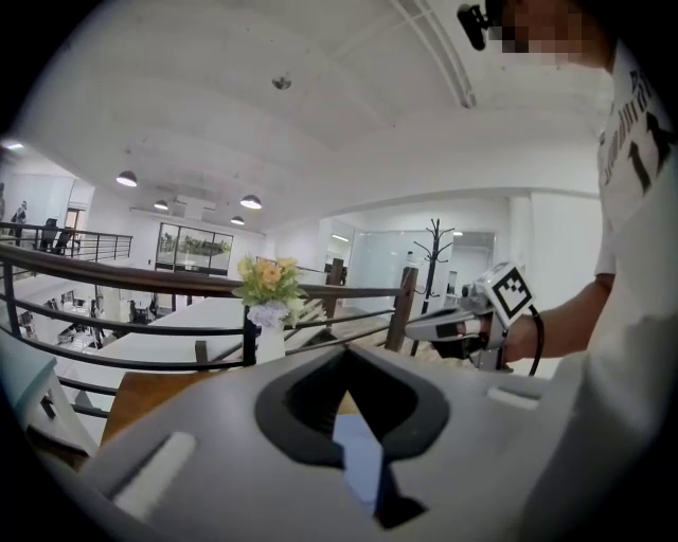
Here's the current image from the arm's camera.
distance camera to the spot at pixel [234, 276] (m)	5.80
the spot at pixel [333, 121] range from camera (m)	2.19
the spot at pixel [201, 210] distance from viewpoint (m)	4.35
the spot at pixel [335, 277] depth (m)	2.81
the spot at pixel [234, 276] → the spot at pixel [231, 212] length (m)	2.58
